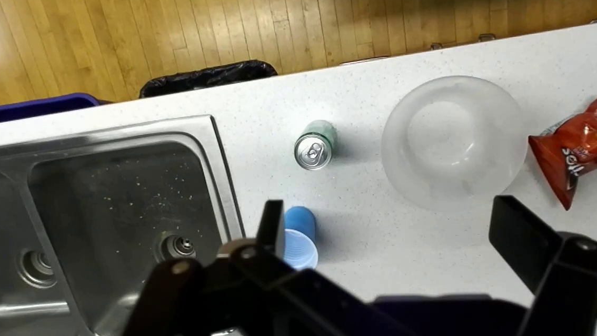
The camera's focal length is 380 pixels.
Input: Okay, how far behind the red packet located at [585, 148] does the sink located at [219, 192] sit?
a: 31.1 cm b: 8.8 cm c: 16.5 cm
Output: c
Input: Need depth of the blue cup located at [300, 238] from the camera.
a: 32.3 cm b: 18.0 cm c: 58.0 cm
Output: c
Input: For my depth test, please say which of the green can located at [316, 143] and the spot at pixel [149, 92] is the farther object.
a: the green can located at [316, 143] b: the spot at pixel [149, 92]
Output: b
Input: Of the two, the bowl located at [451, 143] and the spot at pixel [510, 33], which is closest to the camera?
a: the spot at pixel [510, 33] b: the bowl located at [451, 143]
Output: b
